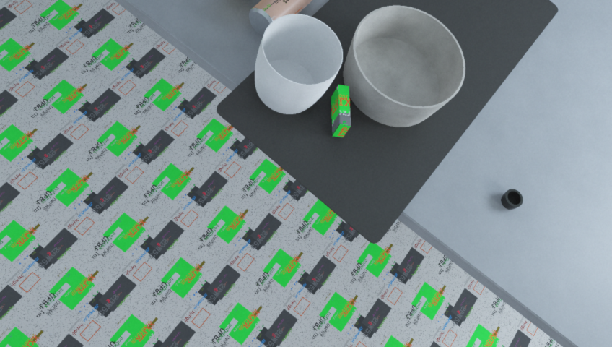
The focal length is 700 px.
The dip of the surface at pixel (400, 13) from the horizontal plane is 85°.
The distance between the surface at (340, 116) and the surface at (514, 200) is 31.3 cm.
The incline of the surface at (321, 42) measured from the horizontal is 88°.
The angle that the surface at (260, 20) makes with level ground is 90°.
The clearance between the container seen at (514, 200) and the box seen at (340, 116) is 26.9 cm.
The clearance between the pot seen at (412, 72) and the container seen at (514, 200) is 16.6 cm.
